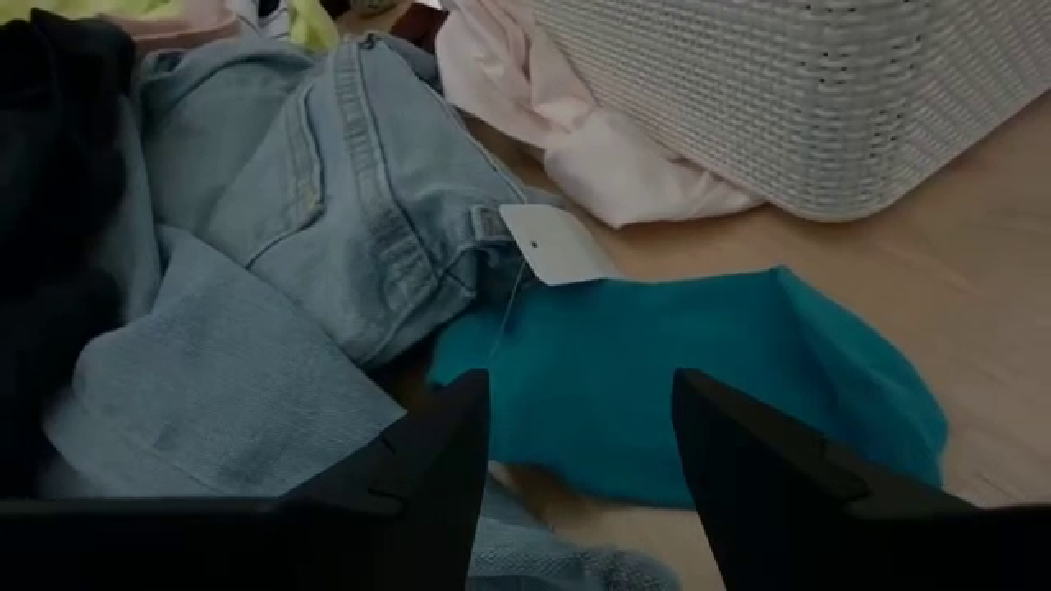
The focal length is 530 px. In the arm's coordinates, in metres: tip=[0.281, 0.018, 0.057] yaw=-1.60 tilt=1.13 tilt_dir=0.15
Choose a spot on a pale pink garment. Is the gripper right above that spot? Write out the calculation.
Pale pink garment: at (559, 132)
Spot straight below the gripper: (642, 494)
Error right in the picture ≈ -0.011 m
Error up in the picture ≈ 0.161 m
Picture right, in the arm's axes = (cos(yaw), sin(yaw)) = (cos(-1.60), sin(-1.60)) = (-0.029, -1.000)
Picture up, in the arm's axes = (-sin(yaw), cos(yaw)) = (1.000, -0.029)
Move = error right * picture right + error up * picture up = -0.011 * (-0.029, -1.000) + 0.161 * (1.000, -0.029) = (0.161, 0.006) m
Goal = tip + move = (0.281, 0.018) + (0.161, 0.006) = (0.442, 0.024) m
Length of the move = sqrt(0.161^2 + 0.006^2) = 0.161 m
Lined up (within 0.02 m)? 0.161 >= 0.02, so no
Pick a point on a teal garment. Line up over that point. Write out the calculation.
Teal garment: at (608, 378)
Spot straight below the gripper: (642, 494)
Error right in the picture ≈ -0.005 m
Error up in the picture ≈ 0.037 m
Picture right, in the arm's axes = (cos(yaw), sin(yaw)) = (cos(-1.60), sin(-1.60)) = (-0.029, -1.000)
Picture up, in the arm's axes = (-sin(yaw), cos(yaw)) = (1.000, -0.029)
Move = error right * picture right + error up * picture up = -0.005 * (-0.029, -1.000) + 0.037 * (1.000, -0.029) = (0.037, 0.004) m
Goal = tip + move = (0.281, 0.018) + (0.037, 0.004) = (0.318, 0.022) m
Length of the move = sqrt(0.037^2 + 0.004^2) = 0.037 m
Lined up before the move (within 0.02 m)? 0.037 >= 0.02, so no
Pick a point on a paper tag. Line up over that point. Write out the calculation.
Paper tag: at (550, 247)
Spot straight below the gripper: (642, 494)
Error right in the picture ≈ -0.014 m
Error up in the picture ≈ 0.078 m
Picture right, in the arm's axes = (cos(yaw), sin(yaw)) = (cos(-1.60), sin(-1.60)) = (-0.029, -1.000)
Picture up, in the arm's axes = (-sin(yaw), cos(yaw)) = (1.000, -0.029)
Move = error right * picture right + error up * picture up = -0.014 * (-0.029, -1.000) + 0.078 * (1.000, -0.029) = (0.078, 0.012) m
Goal = tip + move = (0.281, 0.018) + (0.078, 0.012) = (0.359, 0.030) m
Length of the move = sqrt(0.078^2 + 0.012^2) = 0.079 m
Lined up before the move (within 0.02 m)? 0.079 >= 0.02, so no
